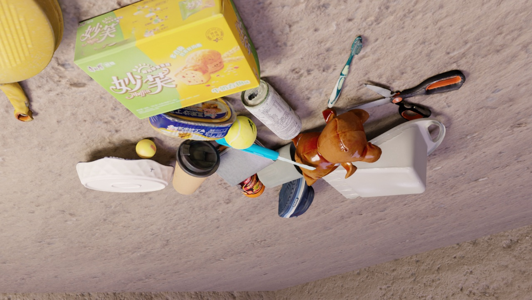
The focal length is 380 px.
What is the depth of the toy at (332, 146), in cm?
78.5
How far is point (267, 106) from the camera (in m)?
0.677
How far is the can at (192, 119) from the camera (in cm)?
67.2
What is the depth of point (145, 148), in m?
0.769
